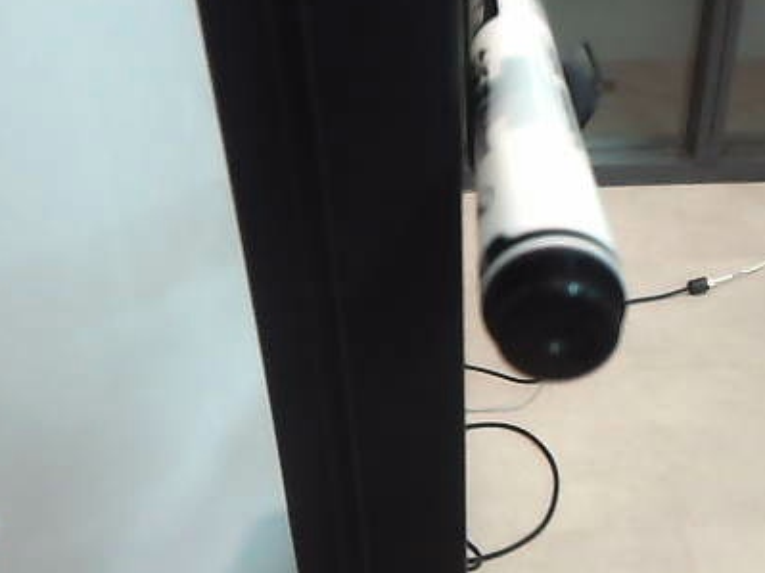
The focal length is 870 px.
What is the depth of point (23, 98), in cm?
13.0
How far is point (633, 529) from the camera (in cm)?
112.5
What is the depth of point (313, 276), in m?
0.14
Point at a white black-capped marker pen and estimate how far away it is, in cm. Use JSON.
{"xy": [535, 188], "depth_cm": 9.6}
